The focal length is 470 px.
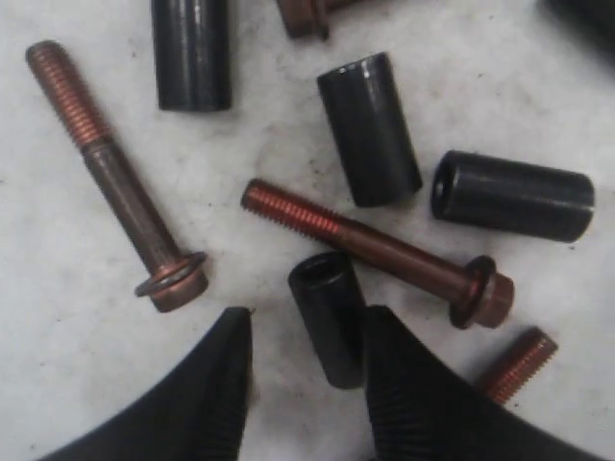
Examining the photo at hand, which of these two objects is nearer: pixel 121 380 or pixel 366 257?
pixel 366 257

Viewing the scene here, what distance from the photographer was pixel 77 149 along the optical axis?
0.130m

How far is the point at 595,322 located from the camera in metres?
0.138

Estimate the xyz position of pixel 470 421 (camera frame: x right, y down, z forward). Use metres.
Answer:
(0.024, 0.031, 0.070)

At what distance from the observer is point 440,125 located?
4.87 inches

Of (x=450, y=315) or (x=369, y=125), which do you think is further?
(x=450, y=315)

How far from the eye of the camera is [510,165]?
0.372 feet

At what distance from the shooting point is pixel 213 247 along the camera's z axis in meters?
0.136

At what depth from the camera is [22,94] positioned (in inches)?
4.97

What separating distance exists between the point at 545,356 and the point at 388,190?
0.068m

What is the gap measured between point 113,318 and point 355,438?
8.4 centimetres

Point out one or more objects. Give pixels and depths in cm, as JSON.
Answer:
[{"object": "black sleeve", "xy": [329, 311], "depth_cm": 12.2}]

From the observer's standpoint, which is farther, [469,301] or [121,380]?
[121,380]

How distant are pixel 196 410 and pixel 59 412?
109 millimetres

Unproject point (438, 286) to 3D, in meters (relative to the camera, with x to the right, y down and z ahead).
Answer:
(0.035, 0.021, 0.126)

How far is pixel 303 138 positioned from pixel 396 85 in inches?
1.08

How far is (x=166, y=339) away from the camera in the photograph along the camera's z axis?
5.70 inches

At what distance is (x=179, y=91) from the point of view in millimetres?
109
